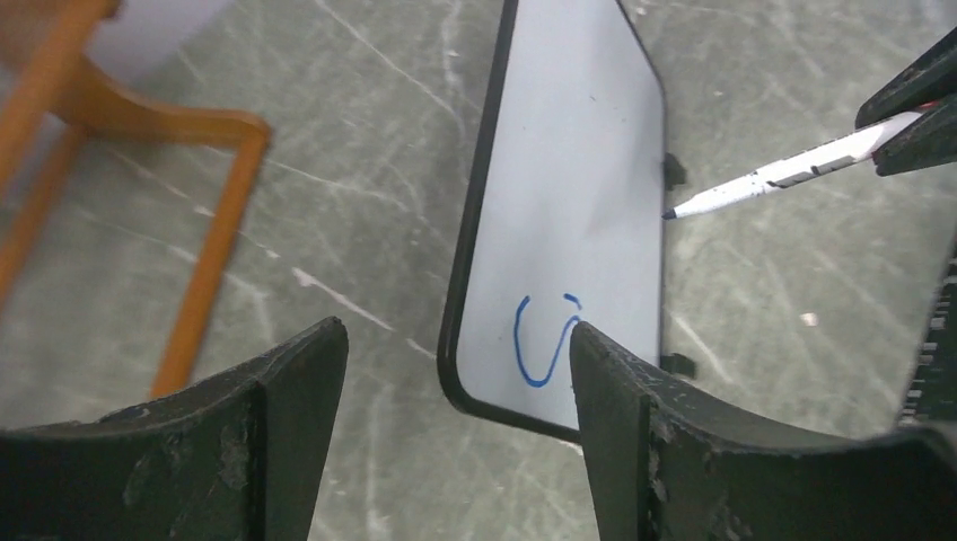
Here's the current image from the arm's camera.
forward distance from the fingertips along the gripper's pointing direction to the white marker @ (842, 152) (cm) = 4.8
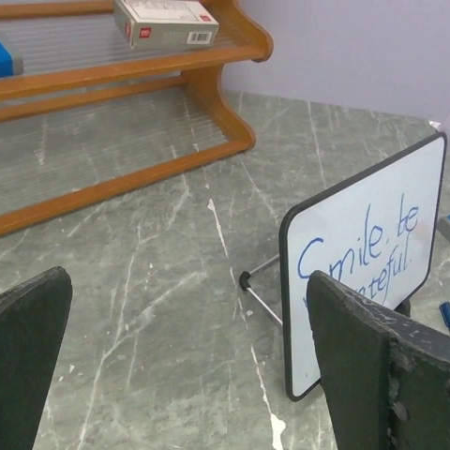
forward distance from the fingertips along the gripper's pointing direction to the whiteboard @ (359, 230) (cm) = 16.8
